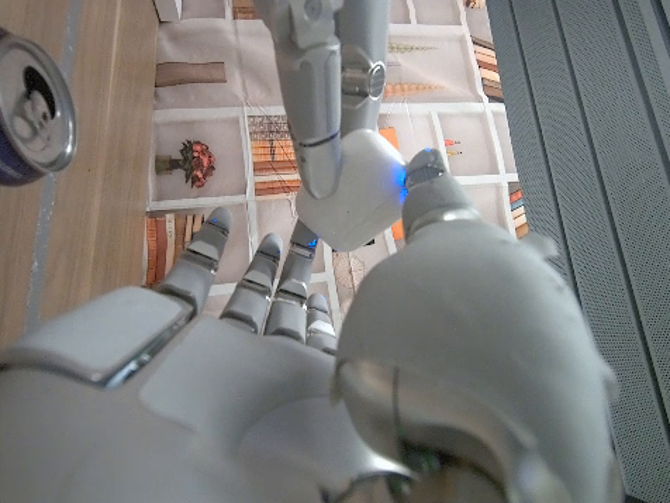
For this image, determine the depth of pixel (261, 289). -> Approximately 144 mm.
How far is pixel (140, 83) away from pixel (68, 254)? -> Approximately 371 mm.
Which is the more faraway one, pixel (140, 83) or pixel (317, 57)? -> Pixel (140, 83).
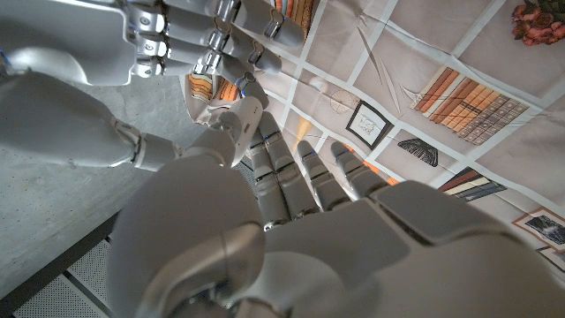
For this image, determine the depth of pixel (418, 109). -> Approximately 499 mm.
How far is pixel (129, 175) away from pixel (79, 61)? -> Approximately 1307 mm.
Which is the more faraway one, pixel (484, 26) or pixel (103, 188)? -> Pixel (103, 188).
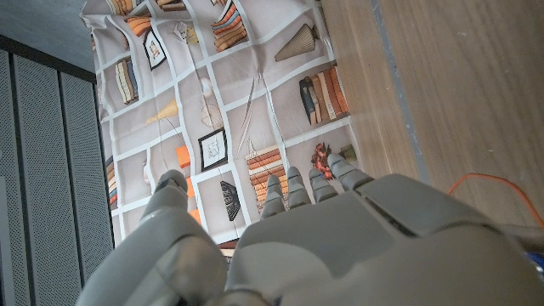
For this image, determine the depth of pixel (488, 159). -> Approximately 144 mm.
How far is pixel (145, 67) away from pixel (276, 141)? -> Approximately 565 mm.
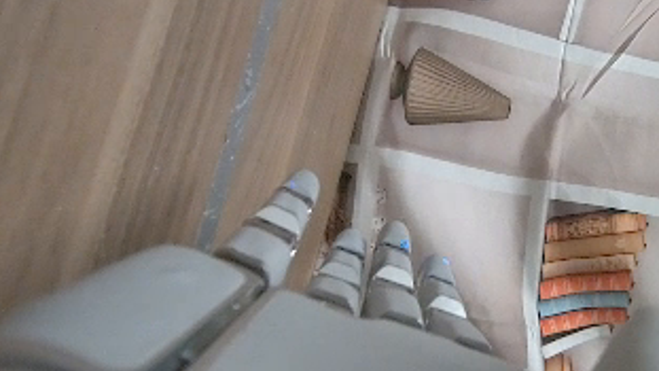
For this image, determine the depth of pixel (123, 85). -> Approximately 177 mm.
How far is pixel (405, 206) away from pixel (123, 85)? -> Approximately 354 mm.
